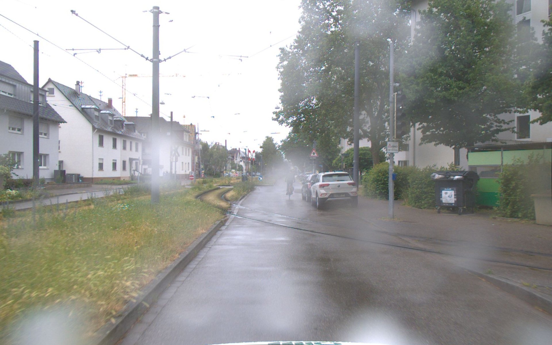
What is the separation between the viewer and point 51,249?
7292 mm

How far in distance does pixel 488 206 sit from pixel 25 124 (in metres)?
37.2

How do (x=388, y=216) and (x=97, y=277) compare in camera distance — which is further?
(x=388, y=216)

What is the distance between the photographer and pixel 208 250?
29.9ft

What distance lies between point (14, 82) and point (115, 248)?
127 feet

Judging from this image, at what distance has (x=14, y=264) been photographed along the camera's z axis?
546 centimetres

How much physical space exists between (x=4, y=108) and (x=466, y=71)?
32.9m

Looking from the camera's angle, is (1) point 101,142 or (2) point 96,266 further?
(1) point 101,142

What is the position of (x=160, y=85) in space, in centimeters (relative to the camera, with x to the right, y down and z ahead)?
(-436, -290, 1681)

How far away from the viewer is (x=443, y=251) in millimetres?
8998

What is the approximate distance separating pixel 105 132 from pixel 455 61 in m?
48.4

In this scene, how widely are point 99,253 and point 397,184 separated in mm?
21338

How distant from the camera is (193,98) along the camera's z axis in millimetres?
26379

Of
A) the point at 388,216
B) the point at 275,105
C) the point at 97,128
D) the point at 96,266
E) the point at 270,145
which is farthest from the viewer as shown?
the point at 270,145

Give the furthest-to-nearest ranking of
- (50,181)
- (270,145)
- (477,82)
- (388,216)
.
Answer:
(270,145) > (50,181) > (477,82) > (388,216)

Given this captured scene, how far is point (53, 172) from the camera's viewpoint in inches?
1752

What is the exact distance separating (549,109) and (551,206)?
11.1 ft

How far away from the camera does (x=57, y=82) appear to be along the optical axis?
2159 inches

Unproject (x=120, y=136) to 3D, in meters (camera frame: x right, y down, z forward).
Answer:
(-22.02, -4.38, 63.98)

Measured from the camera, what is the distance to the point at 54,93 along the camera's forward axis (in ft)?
177

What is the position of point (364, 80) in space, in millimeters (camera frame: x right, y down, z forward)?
(6750, -6779, 37140)

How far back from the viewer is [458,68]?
62.9 ft

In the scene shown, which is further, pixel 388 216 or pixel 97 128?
pixel 97 128
